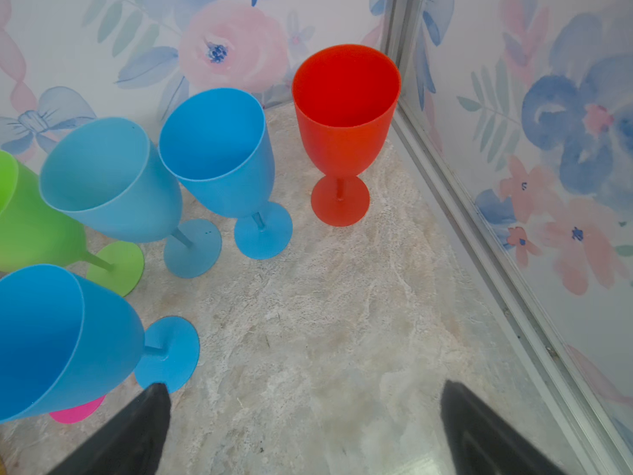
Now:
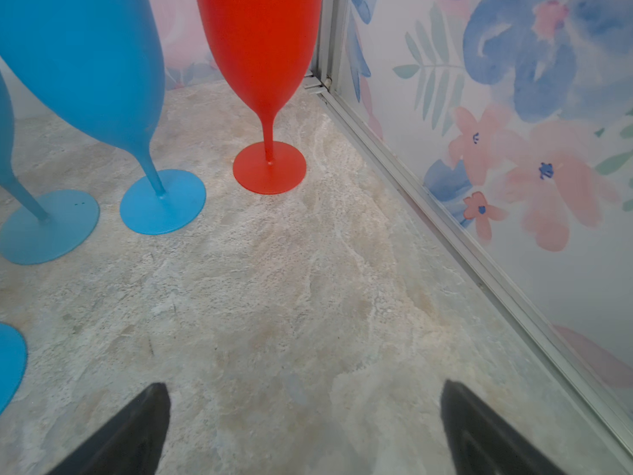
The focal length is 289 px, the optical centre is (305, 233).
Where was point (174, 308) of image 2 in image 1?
[278, 316]
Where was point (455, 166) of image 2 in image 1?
[503, 200]
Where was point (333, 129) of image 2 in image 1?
[394, 157]
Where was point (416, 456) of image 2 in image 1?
[432, 429]
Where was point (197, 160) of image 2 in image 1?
[283, 192]
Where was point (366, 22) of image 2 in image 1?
[435, 43]
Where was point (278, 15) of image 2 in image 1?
[358, 147]
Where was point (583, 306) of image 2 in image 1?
[591, 339]
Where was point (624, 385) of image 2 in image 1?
[611, 400]
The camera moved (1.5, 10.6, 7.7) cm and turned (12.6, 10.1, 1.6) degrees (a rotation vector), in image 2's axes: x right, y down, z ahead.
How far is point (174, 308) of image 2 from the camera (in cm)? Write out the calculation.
Match in image 1: (278, 316)
Lens distortion: small
Corrected for the turn = (278, 316) rotated by (-12.6, -10.1, -1.6) degrees = (223, 397)
Parallax in y = 397 - 308 = 89 px
Pixels from centre = 397 - 233 = 164 px
Depth = (focal length * move down - pixels from centre * move ahead) / parallax = (289 * 10.6 - 164 * 7.7) / 89 = (3063.4 - 1262.8) / 89 = 1800.6 / 89 = 20.2 cm
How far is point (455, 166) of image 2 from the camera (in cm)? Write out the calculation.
Match in image 1: (503, 200)
Lens distortion: small
Corrected for the turn = (503, 200) rotated by (-12.6, -10.1, -1.6) degrees = (435, 260)
Parallax in y = 260 - 166 = 94 px
Pixels from centre = 260 - 233 = 27 px
Depth = (focal length * move down - pixels from centre * move ahead) / parallax = (289 * 10.6 - 27 * 7.7) / 94 = (3063.4 - 207.9) / 94 = 2855.5 / 94 = 30.4 cm
